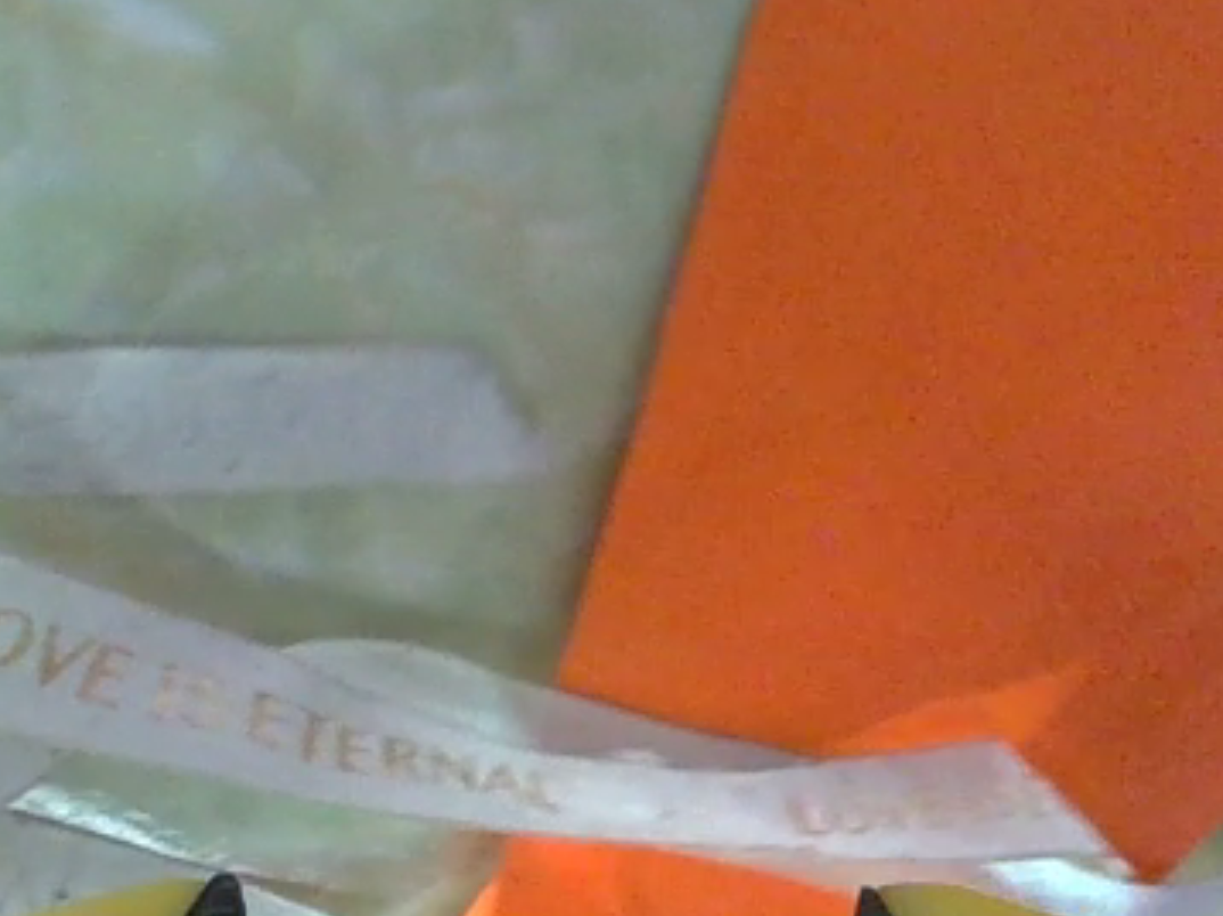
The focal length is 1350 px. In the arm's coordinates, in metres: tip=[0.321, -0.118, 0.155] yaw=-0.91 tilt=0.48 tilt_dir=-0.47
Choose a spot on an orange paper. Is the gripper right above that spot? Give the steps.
Orange paper: pixel (1152, 295)
Going straight down, the gripper lands at: (183, 387)
Offset right in the picture ≈ 0.194 m
Offset up in the picture ≈ 0.002 m
Picture right, in the arm's axes = (cos(yaw), sin(yaw)) = (cos(-0.91), sin(-0.91)) = (0.614, -0.790)
Picture up, in the arm's axes = (-sin(yaw), cos(yaw)) = (0.790, 0.614)
Move = offset right × picture right + offset up × picture up = 0.194 × (0.614, -0.790) + 0.002 × (0.790, 0.614) = (0.121, -0.152) m
New position = tip + move = (0.321, -0.118) + (0.121, -0.152) = (0.442, -0.270) m
Length of the move = √(0.121² + (-0.152)²) = 0.194 m
Lined up (within 0.02 m)? 0.194 ≥ 0.02, so no
